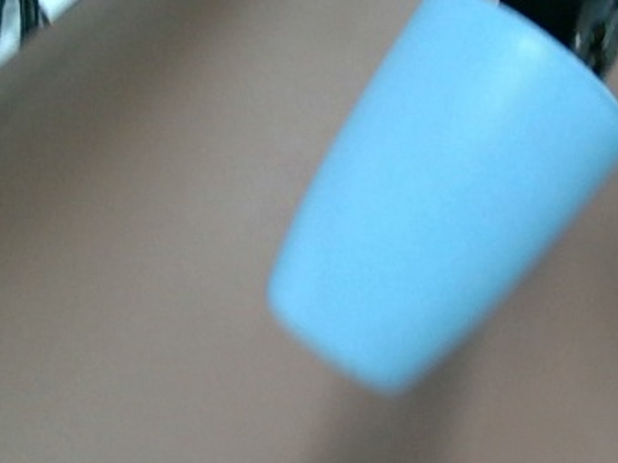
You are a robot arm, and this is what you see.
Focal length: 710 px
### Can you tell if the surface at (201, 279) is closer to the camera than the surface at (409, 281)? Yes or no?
no

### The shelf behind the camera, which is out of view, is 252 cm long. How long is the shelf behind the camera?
252 cm

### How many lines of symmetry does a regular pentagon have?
Five

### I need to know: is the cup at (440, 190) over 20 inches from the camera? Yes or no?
no

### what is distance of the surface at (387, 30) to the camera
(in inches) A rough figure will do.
33 inches

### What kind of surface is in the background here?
It is a plain, blurry brownish-grey surface.

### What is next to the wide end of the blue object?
Something black and shiny is next to its wide end, in the top right corner.

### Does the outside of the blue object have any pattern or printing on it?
No, the side that shows is plain light blue with no visible pattern or printing.

